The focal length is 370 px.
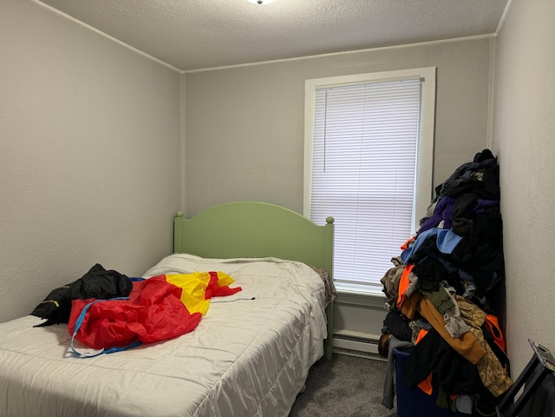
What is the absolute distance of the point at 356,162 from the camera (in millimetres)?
2908

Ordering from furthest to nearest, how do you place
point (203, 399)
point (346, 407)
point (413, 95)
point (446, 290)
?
point (413, 95) > point (346, 407) > point (446, 290) > point (203, 399)

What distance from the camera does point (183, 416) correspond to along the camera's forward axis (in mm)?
1215

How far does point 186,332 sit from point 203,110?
219 cm

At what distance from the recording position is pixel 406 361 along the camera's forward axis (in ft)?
6.07

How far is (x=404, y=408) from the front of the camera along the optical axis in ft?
6.14

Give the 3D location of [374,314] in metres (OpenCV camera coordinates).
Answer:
(0.76, 0.82, 2.88)

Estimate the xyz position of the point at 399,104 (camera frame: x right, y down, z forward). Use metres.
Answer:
(0.91, -0.78, 2.77)

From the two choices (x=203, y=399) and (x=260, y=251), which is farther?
(x=260, y=251)

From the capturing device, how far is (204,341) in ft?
5.60

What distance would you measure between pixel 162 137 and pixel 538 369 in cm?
297

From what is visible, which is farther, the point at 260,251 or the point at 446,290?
the point at 260,251

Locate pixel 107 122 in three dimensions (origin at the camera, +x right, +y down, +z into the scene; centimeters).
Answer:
(-122, -62, 263)

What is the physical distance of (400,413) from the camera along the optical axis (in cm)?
189

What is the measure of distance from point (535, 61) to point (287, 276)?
73.2 inches

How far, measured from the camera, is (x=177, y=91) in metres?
3.40

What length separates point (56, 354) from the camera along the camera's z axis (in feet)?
5.26

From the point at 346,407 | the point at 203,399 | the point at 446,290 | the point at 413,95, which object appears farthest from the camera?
the point at 413,95

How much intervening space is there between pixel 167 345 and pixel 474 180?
6.04 feet

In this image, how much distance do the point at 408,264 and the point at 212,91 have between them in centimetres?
231

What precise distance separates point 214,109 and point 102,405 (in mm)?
2606

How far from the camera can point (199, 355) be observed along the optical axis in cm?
157
